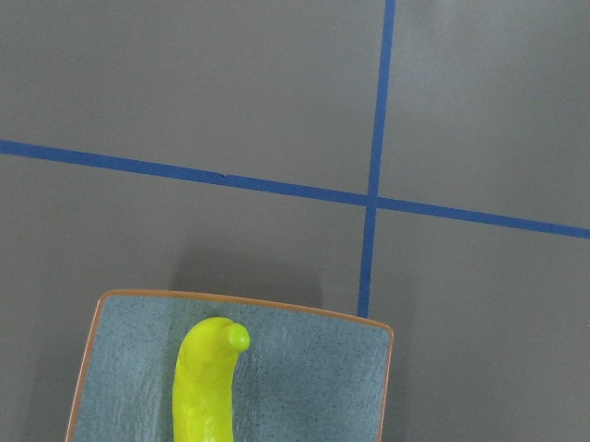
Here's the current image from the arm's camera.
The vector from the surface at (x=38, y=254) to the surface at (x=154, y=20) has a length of 21.0 centimetres.
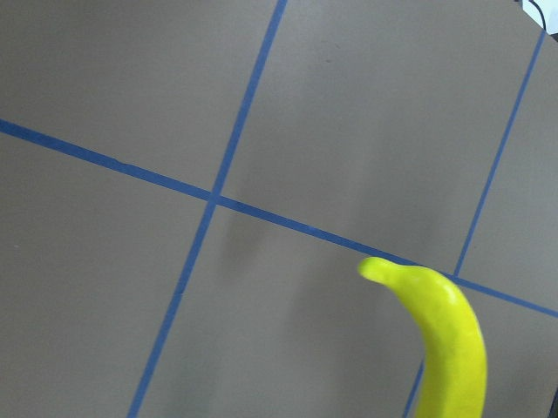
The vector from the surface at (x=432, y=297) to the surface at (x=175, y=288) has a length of 26.0 centimetres.
